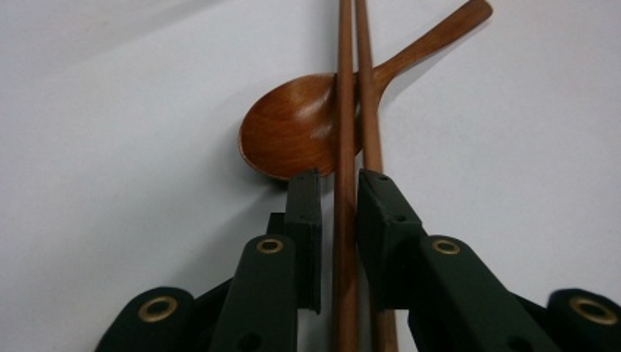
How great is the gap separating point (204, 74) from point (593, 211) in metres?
0.19

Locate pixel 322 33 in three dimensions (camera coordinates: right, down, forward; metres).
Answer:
(0.007, -0.077, 0.171)

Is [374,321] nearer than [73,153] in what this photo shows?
Yes

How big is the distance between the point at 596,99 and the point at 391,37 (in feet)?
0.40

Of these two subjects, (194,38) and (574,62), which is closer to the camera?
(194,38)

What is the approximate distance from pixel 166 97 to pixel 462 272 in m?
0.13

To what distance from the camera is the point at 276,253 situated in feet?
0.22

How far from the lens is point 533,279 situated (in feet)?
0.41

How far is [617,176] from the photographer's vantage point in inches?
6.13

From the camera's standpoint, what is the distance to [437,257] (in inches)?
2.61

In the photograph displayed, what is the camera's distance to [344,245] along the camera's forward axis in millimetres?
93

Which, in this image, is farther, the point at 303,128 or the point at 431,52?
the point at 431,52

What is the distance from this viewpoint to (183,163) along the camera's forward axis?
0.13m

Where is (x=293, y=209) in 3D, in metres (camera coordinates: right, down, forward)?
(-0.004, 0.008, 0.079)

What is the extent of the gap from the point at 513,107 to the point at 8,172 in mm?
227

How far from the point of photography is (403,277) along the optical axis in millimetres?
76

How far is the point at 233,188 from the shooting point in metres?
0.12

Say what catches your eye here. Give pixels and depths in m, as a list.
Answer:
- white desk [110, 147]: 0.125 m
- wooden spoon [293, 135]: 0.108 m
